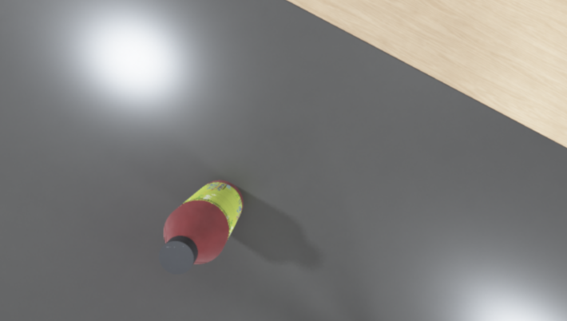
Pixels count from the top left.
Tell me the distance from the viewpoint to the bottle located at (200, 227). About 0.306 m.
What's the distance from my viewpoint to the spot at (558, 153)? About 0.438 m.
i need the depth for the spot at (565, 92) About 1.202 m.
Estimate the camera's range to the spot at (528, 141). About 0.437 m.
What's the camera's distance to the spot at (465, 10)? About 1.173 m.
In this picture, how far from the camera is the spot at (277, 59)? About 0.429 m.
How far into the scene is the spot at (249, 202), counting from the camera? About 0.454 m.
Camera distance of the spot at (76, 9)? About 0.425 m.
